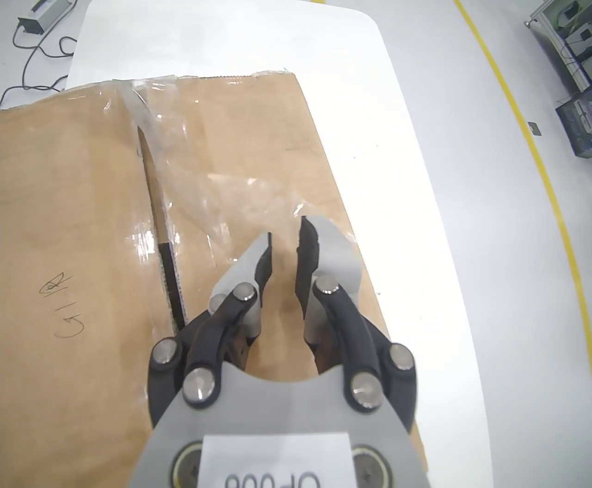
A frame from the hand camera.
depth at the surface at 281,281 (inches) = 5.5
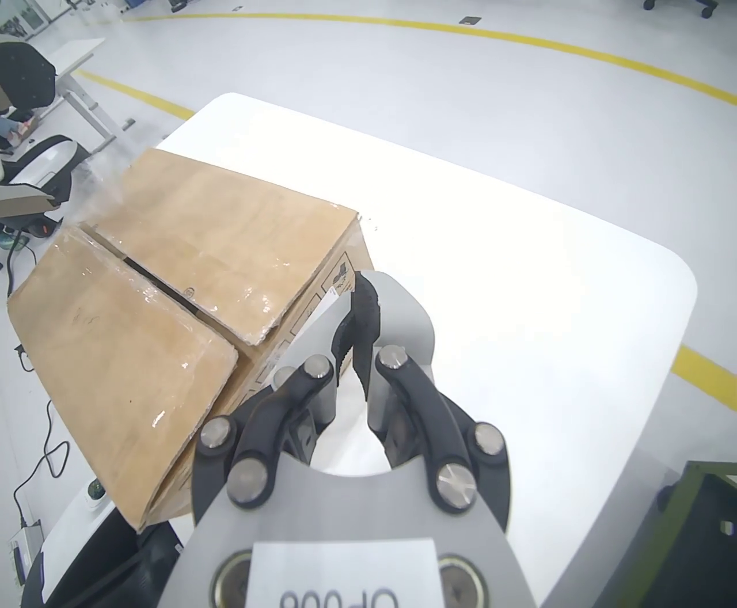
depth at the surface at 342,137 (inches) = 19.6
